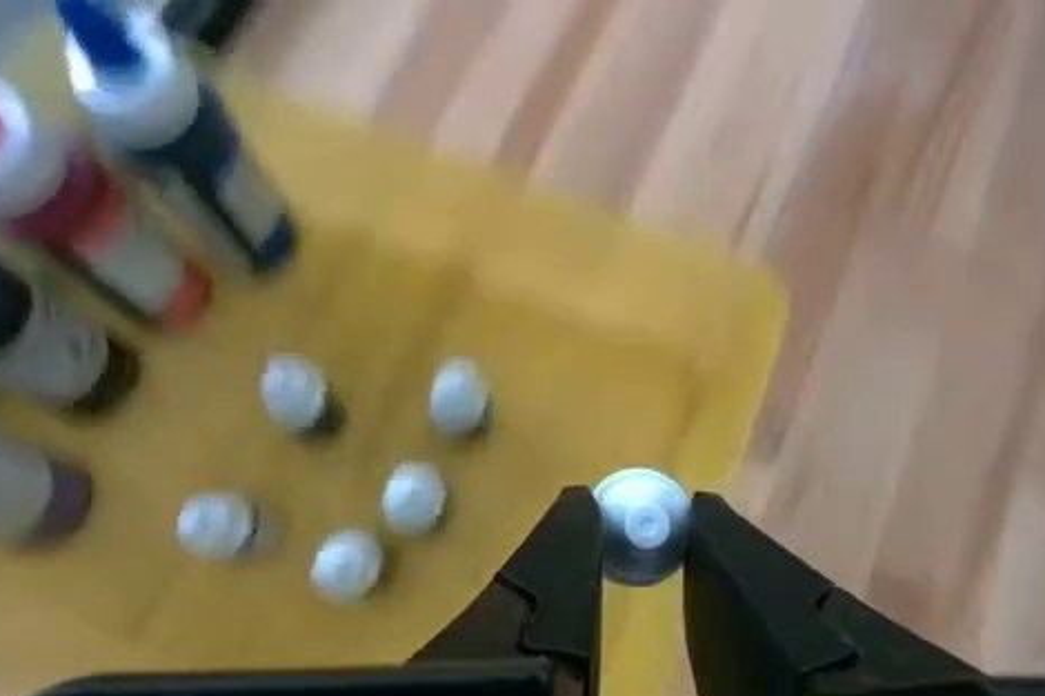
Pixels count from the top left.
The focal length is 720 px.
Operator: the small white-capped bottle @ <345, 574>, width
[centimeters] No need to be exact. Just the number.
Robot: 2
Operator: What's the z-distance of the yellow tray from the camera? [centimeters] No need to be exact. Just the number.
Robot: 28
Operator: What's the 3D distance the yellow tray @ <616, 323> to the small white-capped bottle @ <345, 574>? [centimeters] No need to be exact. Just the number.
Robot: 13
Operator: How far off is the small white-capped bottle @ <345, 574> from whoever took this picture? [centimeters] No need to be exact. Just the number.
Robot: 21
